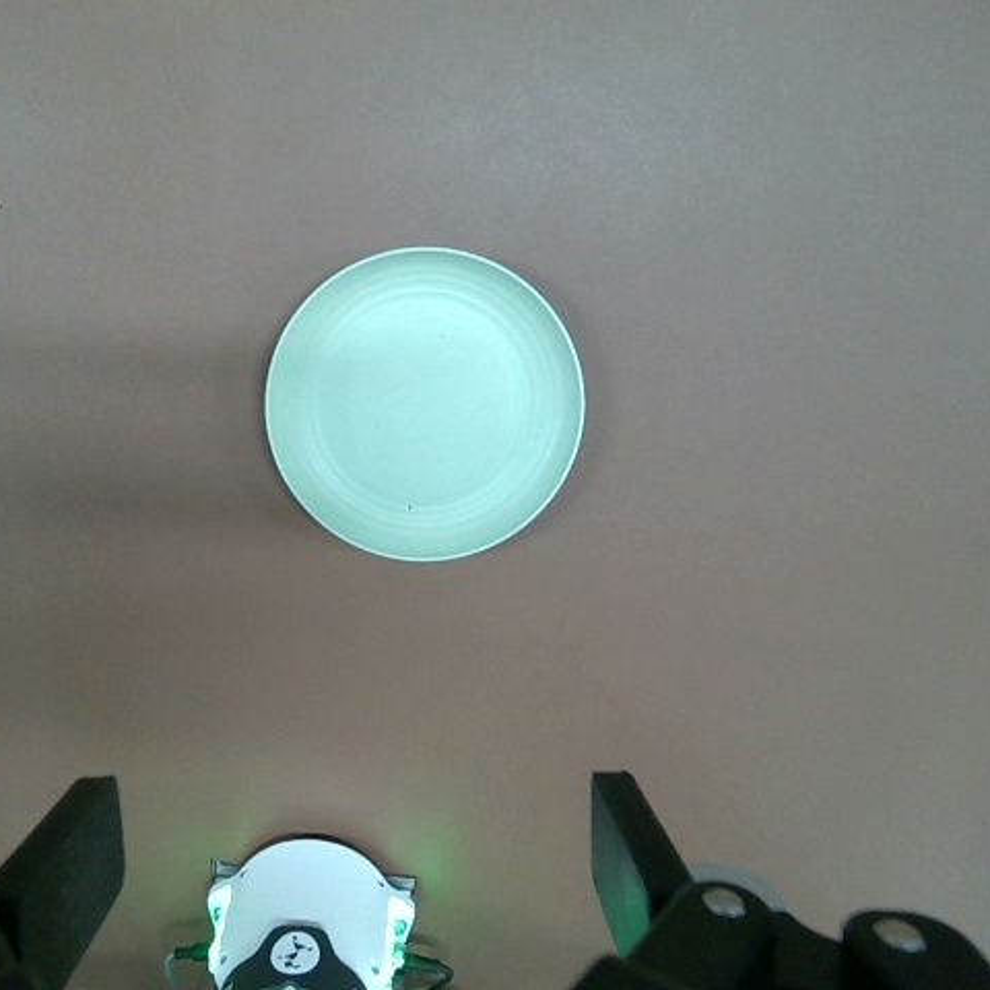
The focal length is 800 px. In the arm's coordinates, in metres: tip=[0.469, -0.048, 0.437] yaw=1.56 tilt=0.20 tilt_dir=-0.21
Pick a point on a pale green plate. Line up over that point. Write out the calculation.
Pale green plate: pixel (425, 380)
Going straight down, the gripper lands at: (411, 397)
Offset right in the picture ≈ 0.010 m
Offset up in the picture ≈ 0.012 m
Picture right, in the arm's axes = (cos(yaw), sin(yaw)) = (cos(1.56), sin(1.56)) = (0.011, 1.000)
Picture up, in the arm's axes = (-sin(yaw), cos(yaw)) = (-1.000, 0.011)
Move = offset right × picture right + offset up × picture up = 0.010 × (0.011, 1.000) + 0.012 × (-1.000, 0.011) = (-0.012, 0.010) m
Goal = tip + move = (0.469, -0.048) + (-0.012, 0.010) = (0.457, -0.038) m
Distance to move = √((-0.012)² + 0.010²) = 0.016 m
Lined up to begin with (within 0.02 m)? 0.016 < 0.02, so yes
